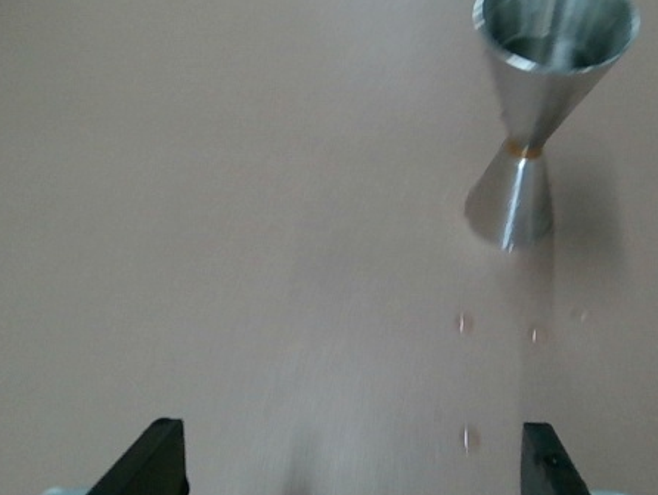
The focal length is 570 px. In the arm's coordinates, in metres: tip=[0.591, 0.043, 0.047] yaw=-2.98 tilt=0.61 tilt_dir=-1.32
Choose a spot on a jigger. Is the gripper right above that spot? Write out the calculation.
Jigger: at (555, 24)
Going straight down, the gripper lands at: (375, 457)
Error right in the image: about 0.072 m
Error up in the image: about 0.127 m
Image right, in the arm's axes = (cos(yaw), sin(yaw)) = (cos(-2.98), sin(-2.98)) = (-0.987, -0.161)
Image up, in the arm's axes = (-sin(yaw), cos(yaw)) = (0.161, -0.987)
Move = error right * image right + error up * image up = 0.072 * (-0.987, -0.161) + 0.127 * (0.161, -0.987) = (-0.051, -0.137) m
Target = tip + move = (0.591, 0.043) + (-0.051, -0.137) = (0.540, -0.094) m
Distance to move = sqrt((-0.051)^2 + (-0.137)^2) = 0.146 m
Lined up (within 0.02 m)? 0.146 >= 0.02, so no
